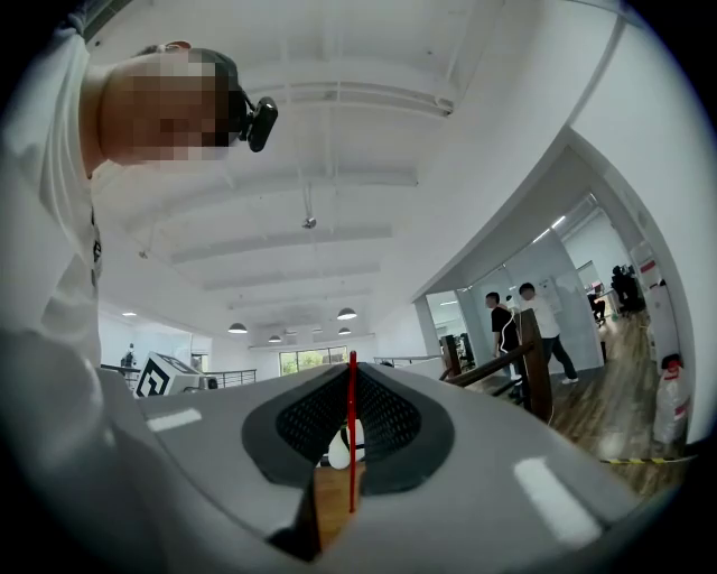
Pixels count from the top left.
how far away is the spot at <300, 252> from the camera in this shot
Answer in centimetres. 408.3 centimetres, roughly.
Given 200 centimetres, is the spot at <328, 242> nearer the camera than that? No
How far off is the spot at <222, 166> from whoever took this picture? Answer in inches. It's about 70.1 inches away.
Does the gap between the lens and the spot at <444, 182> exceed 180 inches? No
